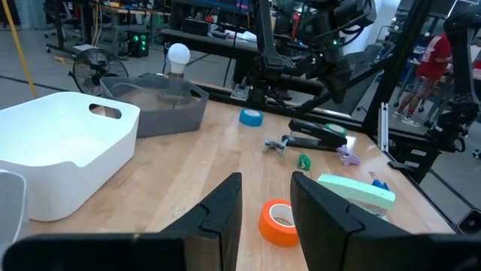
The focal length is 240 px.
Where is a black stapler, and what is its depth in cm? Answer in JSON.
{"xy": [331, 140], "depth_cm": 58.7}
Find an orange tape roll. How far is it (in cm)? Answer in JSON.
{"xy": [276, 220], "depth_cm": 31.2}
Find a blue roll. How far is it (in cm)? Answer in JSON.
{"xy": [251, 117], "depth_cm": 62.6}
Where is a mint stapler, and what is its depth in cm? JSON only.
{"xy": [368, 196], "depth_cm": 36.2}
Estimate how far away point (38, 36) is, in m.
4.47
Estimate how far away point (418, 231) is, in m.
0.38
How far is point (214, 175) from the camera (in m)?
0.41
